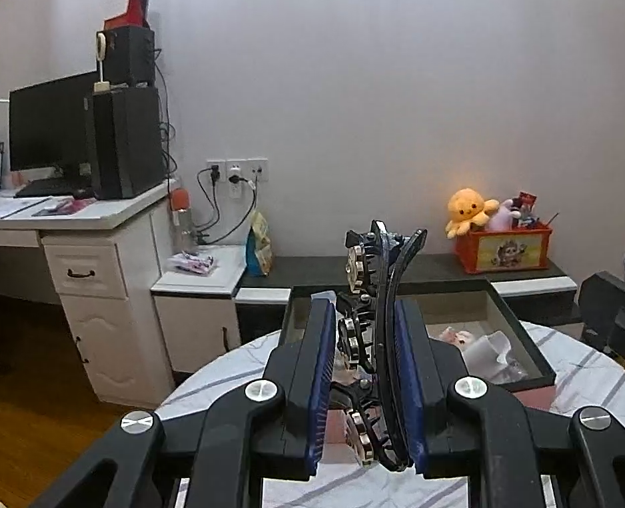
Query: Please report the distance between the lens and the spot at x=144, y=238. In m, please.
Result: It's 1.254 m away.
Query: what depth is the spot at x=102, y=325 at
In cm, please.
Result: The spot at x=102, y=325 sits about 117.7 cm away.
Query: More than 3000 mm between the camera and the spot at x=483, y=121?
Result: nope
